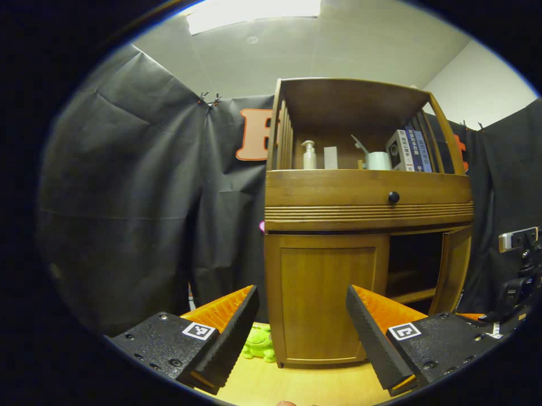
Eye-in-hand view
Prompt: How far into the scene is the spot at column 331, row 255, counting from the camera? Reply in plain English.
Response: Roughly 34.7cm from the viewpoint.

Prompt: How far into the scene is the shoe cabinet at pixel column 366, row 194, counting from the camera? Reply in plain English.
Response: Roughly 33.7cm from the viewpoint.

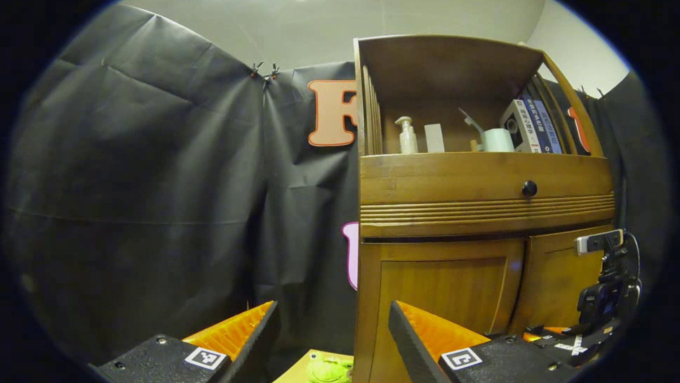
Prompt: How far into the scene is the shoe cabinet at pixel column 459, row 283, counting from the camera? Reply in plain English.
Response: Roughly 29.2cm from the viewpoint.

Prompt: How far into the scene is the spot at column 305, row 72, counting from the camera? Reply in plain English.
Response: Roughly 82.4cm from the viewpoint.

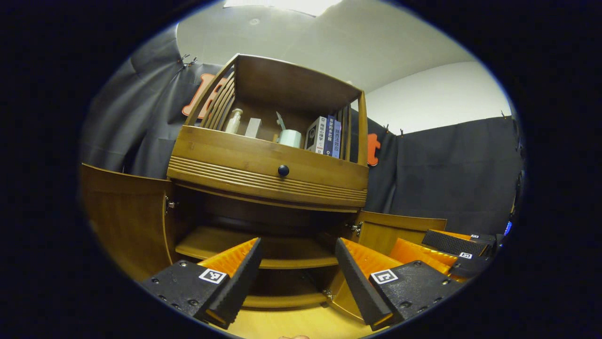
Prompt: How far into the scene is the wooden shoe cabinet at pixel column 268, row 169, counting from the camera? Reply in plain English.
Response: Roughly 31.1cm from the viewpoint.

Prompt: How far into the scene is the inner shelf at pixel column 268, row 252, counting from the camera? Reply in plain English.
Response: Roughly 41.0cm from the viewpoint.

